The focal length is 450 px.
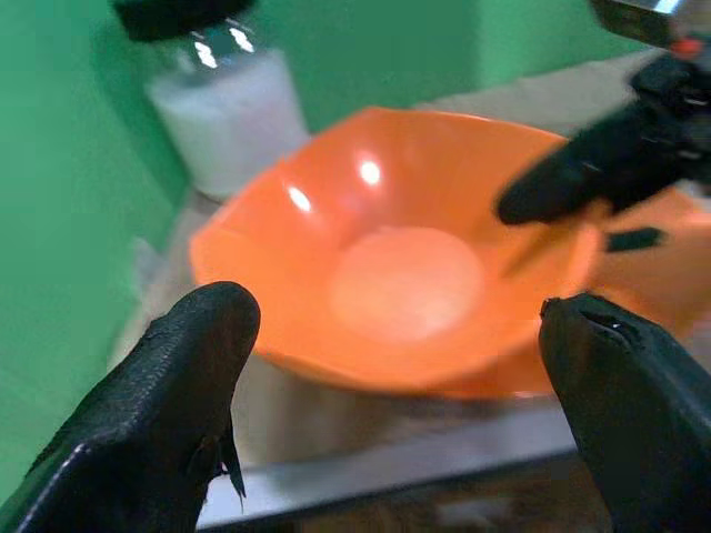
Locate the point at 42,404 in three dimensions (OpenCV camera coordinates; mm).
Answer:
(-156, 68, 222)

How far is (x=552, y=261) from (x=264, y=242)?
150mm

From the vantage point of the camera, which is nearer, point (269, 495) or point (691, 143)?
point (691, 143)

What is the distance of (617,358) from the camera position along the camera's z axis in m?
0.072

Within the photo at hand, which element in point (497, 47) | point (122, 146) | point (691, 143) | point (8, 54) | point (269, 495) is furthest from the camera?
point (497, 47)

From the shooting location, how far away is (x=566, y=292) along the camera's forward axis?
173 millimetres

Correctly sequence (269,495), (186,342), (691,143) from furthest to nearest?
(269,495) > (691,143) > (186,342)

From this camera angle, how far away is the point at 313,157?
0.936 feet

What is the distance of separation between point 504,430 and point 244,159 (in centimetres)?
26.1

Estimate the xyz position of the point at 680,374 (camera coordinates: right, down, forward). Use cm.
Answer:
(4.5, 1.5, 6.4)

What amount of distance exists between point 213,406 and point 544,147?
211 millimetres

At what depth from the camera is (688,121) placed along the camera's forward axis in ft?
0.537

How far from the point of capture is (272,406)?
23.1cm

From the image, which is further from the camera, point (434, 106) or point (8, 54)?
point (434, 106)

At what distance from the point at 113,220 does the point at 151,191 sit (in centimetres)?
5.2

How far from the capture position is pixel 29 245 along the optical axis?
0.229m

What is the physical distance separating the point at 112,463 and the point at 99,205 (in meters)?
0.273

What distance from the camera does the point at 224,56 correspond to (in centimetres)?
30.7

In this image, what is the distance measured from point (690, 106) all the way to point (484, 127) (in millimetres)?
108

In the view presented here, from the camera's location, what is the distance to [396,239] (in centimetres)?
28.1

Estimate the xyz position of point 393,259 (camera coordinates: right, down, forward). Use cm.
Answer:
(2.1, -0.5, 27.2)

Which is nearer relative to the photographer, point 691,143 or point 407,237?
point 691,143

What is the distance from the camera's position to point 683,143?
165 millimetres
